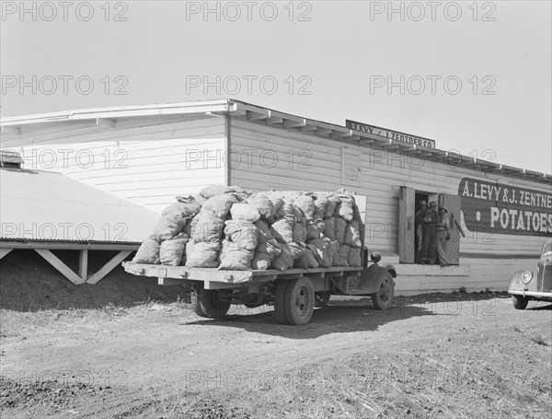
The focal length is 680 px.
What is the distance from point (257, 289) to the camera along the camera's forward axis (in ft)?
38.1

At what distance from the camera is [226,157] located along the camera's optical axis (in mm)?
15375

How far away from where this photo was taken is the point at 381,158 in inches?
787

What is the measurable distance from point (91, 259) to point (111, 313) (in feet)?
7.40

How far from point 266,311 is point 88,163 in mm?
7285

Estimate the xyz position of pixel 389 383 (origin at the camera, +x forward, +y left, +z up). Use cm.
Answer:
(843, -140, -214)

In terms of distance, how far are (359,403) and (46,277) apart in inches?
316

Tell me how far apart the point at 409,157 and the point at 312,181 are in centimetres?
487

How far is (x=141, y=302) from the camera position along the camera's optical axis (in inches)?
559

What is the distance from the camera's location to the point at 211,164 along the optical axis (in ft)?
51.4

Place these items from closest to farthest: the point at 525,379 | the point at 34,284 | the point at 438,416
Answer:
the point at 438,416
the point at 525,379
the point at 34,284

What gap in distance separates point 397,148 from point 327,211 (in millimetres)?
7607

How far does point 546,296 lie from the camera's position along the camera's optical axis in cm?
1723

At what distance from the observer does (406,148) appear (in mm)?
20297

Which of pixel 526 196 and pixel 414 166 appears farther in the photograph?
pixel 526 196

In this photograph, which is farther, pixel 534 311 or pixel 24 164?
pixel 24 164

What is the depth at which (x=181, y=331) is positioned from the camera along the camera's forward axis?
447 inches

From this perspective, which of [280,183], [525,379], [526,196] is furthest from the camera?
[526,196]

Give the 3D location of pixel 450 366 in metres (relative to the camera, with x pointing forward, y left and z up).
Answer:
(9.68, -2.47, -2.23)

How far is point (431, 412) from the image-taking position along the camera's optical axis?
808 cm

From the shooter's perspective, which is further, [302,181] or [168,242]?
[302,181]

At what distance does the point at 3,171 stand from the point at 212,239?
8.40 meters

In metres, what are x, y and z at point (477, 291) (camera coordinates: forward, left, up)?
(24.23, -7.13, -2.90)
